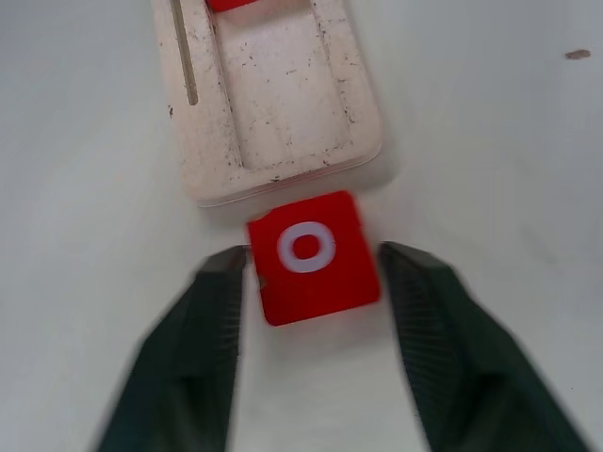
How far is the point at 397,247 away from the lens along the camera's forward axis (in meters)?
0.101

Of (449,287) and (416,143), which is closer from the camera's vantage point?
(449,287)

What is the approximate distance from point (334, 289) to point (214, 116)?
63mm

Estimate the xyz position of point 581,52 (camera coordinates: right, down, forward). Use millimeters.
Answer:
(94, -57, 121)

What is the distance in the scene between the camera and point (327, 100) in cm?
12.0

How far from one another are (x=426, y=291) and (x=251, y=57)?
3.89 inches

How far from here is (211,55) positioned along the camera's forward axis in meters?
0.118

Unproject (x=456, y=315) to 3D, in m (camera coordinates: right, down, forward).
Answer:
(0.029, 0.016, 0.067)

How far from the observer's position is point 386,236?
0.111 metres

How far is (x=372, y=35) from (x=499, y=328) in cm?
10.2

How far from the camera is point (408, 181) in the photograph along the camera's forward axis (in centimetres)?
11.4

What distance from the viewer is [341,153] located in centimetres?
10.8

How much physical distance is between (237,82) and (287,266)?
0.067 m

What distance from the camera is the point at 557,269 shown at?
107 mm

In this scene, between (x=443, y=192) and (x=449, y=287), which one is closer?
(x=449, y=287)

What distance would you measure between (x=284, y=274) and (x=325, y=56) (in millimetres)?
71

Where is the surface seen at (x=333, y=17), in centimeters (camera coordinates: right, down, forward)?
(1.2, -6.6, 11.6)

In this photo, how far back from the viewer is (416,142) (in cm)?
11.6

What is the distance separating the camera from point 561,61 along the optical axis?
4.77 inches

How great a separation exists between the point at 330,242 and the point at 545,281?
6.5 cm
